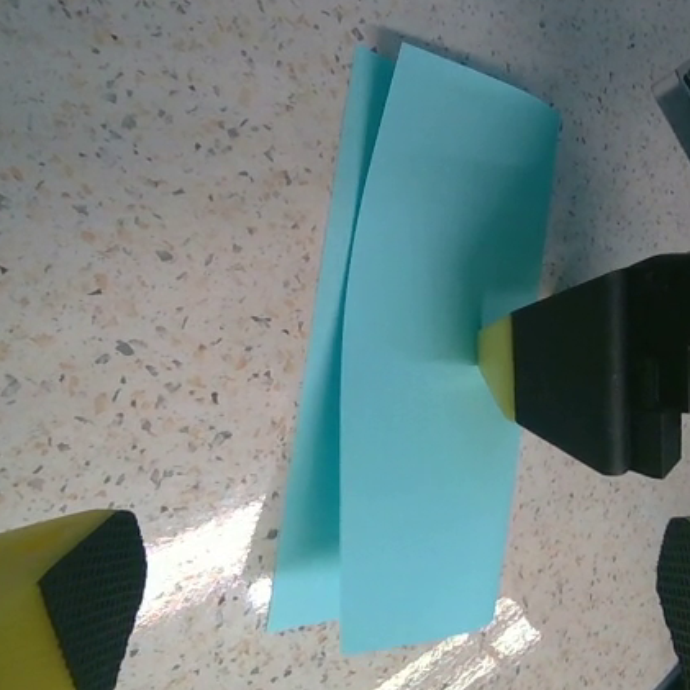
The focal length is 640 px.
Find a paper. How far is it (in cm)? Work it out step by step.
Position in the image: (441, 259)
Endpoints: (376, 647), (465, 67)
Apparent span = √((465 - 376)² + (647 - 67)²) = 587 px
True span ≈ 21.5 cm
Distance = focal length × true span / apparent span = 640 × 21.5 / 587 = 23.4 cm
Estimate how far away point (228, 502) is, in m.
0.186
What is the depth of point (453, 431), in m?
0.247
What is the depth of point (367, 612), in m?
0.222
